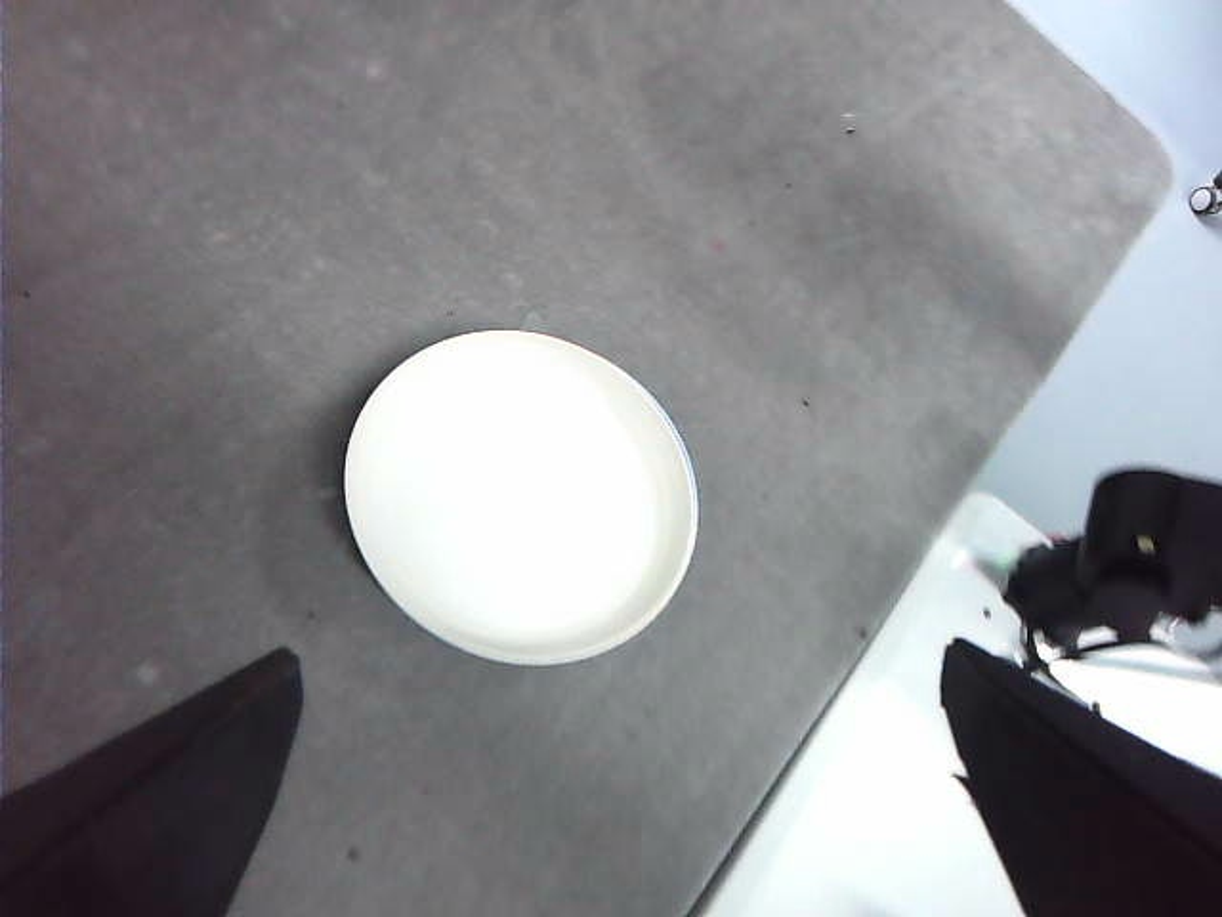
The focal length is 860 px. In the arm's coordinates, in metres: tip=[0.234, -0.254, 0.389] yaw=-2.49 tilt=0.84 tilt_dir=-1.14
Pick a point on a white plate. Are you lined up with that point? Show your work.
White plate: at (520, 495)
Where the gripper would land if lowered straight down: (462, 827)
Gap right in the image ~ 0.019 m
Gap up in the image ~ 0.179 m
Image right, in the arm's axes = (cos(yaw), sin(yaw)) = (cos(-2.49), sin(-2.49)) = (-0.795, -0.606)
Image up, in the arm's axes = (-sin(yaw), cos(yaw)) = (0.606, -0.795)
Move = gap right * image right + gap up * image up = 0.019 * (-0.795, -0.606) + 0.179 * (0.606, -0.795) = (0.093, -0.154) m
New position = tip + move = (0.234, -0.254) + (0.093, -0.154) = (0.327, -0.408) m
Distance to move = sqrt(0.093**2 + (-0.154)**2) = 0.180 m
Lined up (within 0.02 m)? 0.180 >= 0.02, so no
